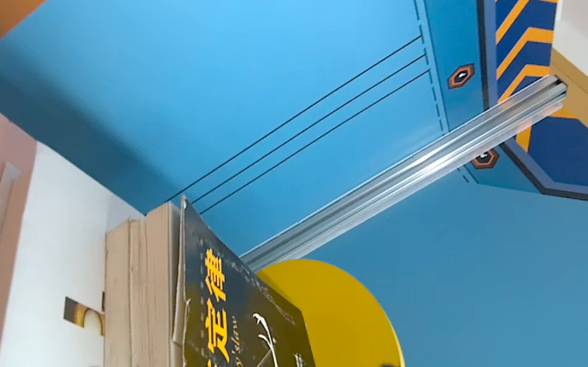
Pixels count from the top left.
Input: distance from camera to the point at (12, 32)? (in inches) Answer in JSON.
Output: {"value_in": 14.1}
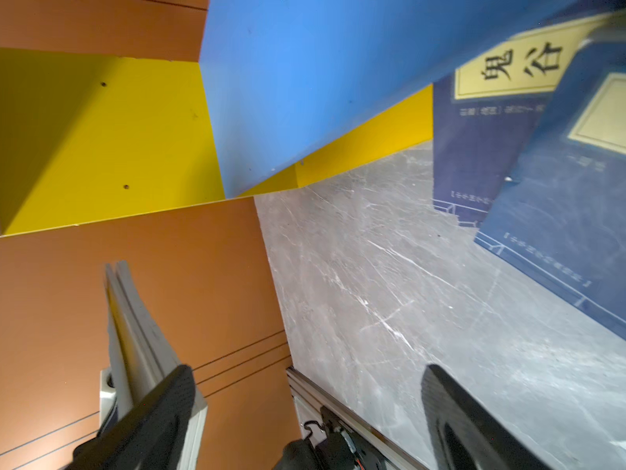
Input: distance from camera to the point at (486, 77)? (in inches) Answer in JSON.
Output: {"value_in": 6.8}
